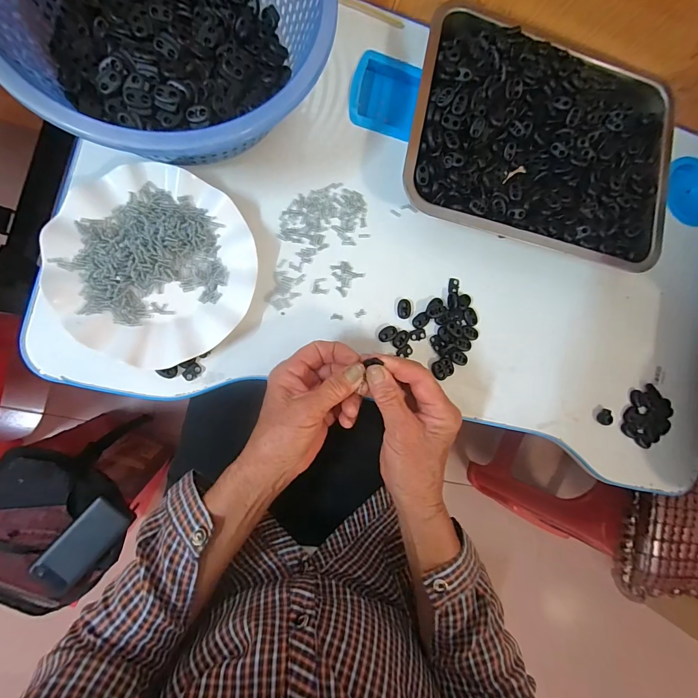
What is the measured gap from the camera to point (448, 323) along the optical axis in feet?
1.337

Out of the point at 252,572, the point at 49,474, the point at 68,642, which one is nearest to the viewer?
the point at 68,642

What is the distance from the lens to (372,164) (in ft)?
1.306

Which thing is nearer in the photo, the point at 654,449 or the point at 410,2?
the point at 410,2

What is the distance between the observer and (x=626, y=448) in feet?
1.539

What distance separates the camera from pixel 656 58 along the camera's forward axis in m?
0.411

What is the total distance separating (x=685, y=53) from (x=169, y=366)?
0.648m

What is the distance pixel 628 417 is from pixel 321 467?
0.393 metres

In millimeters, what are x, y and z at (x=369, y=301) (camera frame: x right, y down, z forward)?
(21, -54, 398)

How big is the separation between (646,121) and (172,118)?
0.528 meters

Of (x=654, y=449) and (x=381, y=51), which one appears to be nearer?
(x=381, y=51)

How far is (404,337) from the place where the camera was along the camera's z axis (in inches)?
15.87

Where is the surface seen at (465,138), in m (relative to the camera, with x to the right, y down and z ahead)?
(0.126, -0.231, 0.388)

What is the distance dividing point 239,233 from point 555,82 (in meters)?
0.389

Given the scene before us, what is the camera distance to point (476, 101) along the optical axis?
1.229 ft

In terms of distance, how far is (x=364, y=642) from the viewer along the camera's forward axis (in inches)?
12.41

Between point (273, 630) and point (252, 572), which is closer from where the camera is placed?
point (273, 630)

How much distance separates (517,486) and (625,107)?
0.851m

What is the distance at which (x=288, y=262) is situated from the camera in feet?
1.235

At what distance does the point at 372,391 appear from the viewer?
31.5 centimetres

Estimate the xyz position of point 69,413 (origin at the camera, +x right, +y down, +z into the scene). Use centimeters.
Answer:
(-70.9, 15.9, 90.1)

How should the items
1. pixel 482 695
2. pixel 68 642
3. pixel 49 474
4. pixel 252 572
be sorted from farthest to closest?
pixel 49 474 > pixel 252 572 > pixel 482 695 > pixel 68 642

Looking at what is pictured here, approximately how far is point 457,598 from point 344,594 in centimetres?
10.2
